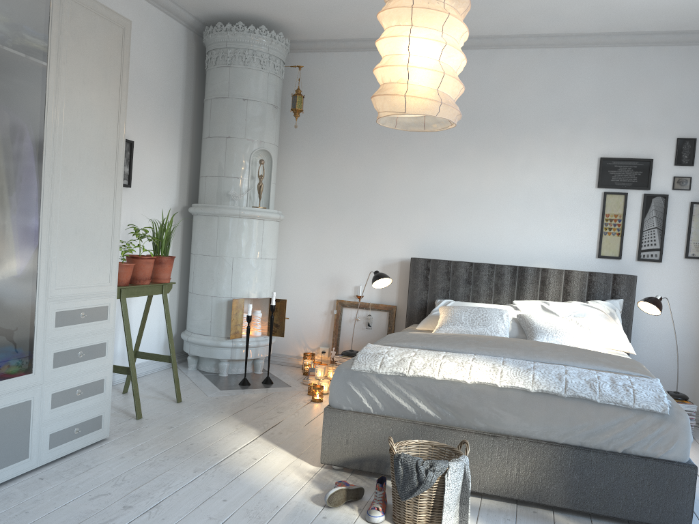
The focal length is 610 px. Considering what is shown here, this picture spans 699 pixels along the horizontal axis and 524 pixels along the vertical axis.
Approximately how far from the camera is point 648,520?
257cm

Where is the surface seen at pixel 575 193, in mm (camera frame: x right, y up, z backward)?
(1745, 615, -4667)

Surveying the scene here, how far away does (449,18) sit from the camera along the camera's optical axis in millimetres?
2055

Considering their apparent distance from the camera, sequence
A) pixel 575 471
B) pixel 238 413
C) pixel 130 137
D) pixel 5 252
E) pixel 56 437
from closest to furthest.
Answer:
pixel 575 471 → pixel 56 437 → pixel 5 252 → pixel 238 413 → pixel 130 137

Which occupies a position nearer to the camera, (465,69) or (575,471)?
(575,471)

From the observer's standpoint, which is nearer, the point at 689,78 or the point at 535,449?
the point at 535,449

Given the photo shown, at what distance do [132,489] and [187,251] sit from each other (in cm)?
281

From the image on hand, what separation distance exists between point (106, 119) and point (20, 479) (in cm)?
171

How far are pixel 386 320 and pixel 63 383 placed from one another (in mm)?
2818

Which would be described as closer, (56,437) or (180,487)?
(180,487)

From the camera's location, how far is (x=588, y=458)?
104 inches

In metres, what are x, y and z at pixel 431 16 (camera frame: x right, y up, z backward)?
(0.28, 0.87, -2.04)

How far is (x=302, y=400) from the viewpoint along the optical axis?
4.23 metres

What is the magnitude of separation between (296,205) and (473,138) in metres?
1.61

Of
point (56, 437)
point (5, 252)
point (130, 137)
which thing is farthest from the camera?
point (130, 137)

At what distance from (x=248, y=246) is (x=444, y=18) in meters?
2.98

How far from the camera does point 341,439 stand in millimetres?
2952

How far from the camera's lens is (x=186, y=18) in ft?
15.5

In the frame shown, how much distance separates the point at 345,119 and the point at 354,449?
10.3 ft

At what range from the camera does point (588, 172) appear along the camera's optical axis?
15.2ft

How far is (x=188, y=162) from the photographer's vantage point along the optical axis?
16.5 feet

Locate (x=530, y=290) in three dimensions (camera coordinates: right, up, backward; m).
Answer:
(1.39, -0.13, -4.63)

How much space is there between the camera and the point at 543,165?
4.73 meters
